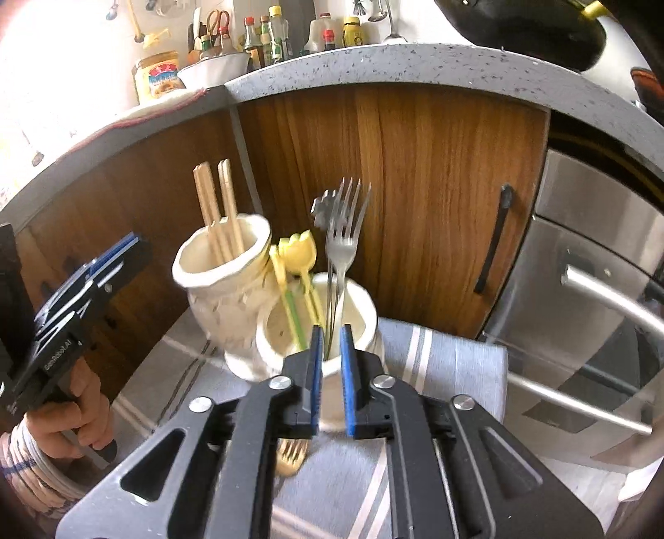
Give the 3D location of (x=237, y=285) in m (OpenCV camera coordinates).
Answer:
(-0.062, 0.009, 0.164)

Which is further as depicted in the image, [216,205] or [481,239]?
[481,239]

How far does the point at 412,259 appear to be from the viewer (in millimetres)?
352

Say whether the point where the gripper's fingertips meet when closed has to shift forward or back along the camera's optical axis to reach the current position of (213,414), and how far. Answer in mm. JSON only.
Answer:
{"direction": "back", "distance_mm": 67}

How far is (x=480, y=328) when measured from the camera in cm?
34.3

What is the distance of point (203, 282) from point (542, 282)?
1.156ft

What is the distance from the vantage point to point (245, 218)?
20.5 cm

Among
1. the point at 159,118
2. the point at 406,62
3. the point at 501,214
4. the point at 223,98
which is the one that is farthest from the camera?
the point at 223,98

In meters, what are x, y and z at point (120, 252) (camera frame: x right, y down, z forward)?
(-0.128, -0.012, 0.118)

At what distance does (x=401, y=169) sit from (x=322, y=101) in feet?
0.447

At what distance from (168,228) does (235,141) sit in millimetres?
202

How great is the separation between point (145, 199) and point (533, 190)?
0.519 m

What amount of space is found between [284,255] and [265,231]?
0.029 metres

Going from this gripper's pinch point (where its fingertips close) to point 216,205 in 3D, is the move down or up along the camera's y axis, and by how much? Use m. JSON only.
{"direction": "up", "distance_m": 0.094}

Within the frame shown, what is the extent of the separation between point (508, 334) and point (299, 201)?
408mm

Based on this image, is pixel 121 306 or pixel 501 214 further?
pixel 121 306

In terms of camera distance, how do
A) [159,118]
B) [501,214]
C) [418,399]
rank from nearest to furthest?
1. [418,399]
2. [501,214]
3. [159,118]

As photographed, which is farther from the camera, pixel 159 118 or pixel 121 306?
pixel 121 306

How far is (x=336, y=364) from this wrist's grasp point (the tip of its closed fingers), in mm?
17

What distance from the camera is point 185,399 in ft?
0.773

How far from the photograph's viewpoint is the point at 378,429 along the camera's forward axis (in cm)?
6.5

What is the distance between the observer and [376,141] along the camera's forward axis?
275mm

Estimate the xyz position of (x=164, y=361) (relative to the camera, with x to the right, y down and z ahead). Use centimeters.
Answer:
(-22.1, 12.1, 27.6)

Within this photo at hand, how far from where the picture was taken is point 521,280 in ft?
0.829

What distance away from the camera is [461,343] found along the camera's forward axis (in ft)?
0.836

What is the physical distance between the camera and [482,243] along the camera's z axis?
266mm

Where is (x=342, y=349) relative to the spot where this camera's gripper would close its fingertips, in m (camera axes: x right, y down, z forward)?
(0.004, -0.005, -0.028)
